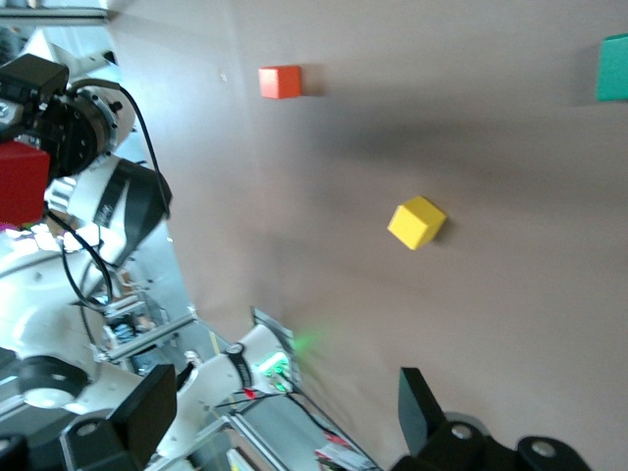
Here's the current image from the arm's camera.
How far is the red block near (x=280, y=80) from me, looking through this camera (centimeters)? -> ~63.3 cm
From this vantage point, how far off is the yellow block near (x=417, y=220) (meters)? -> ~0.512 m
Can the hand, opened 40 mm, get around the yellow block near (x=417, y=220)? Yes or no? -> no
